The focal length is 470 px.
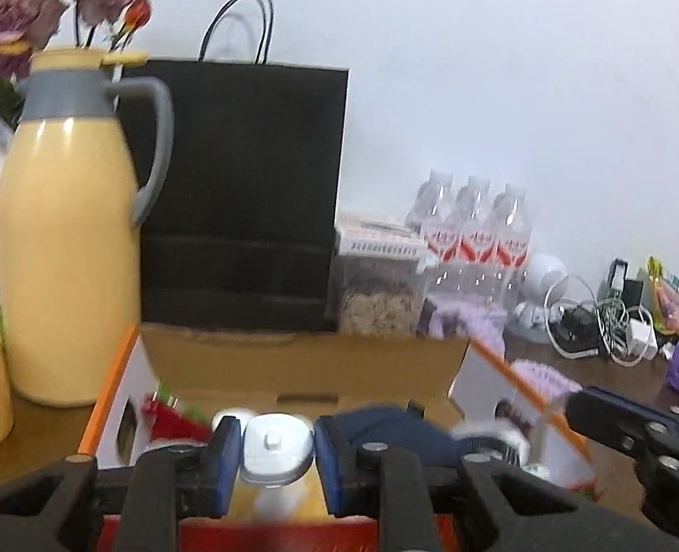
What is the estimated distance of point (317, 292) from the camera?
53.6cm

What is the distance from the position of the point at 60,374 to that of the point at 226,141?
0.292m

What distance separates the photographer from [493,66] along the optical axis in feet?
2.045

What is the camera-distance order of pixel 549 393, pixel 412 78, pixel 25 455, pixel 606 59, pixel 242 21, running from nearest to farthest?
1. pixel 25 455
2. pixel 549 393
3. pixel 242 21
4. pixel 412 78
5. pixel 606 59

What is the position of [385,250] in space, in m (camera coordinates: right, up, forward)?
(0.048, 0.027, 0.494)

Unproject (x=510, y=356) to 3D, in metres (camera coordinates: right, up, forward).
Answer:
(0.239, -0.107, 0.618)

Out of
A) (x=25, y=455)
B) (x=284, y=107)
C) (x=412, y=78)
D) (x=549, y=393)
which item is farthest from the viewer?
(x=412, y=78)

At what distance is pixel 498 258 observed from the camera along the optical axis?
2.142 feet

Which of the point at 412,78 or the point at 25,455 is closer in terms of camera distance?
the point at 25,455

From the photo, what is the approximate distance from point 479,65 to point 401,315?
1.258ft

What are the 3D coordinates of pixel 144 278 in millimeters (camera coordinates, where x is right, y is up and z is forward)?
(-218, -1, 496)

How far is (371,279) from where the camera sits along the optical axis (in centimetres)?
53.8

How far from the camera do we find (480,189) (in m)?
0.641

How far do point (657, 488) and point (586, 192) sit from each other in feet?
2.332

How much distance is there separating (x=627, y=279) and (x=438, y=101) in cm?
46.2

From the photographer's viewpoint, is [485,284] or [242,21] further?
[485,284]

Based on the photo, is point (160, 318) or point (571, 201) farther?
point (571, 201)

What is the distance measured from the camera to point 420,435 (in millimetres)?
286

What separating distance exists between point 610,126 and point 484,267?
369 millimetres

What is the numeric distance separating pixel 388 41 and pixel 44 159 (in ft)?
1.527

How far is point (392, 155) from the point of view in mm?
631

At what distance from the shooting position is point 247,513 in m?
0.197

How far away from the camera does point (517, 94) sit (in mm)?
643
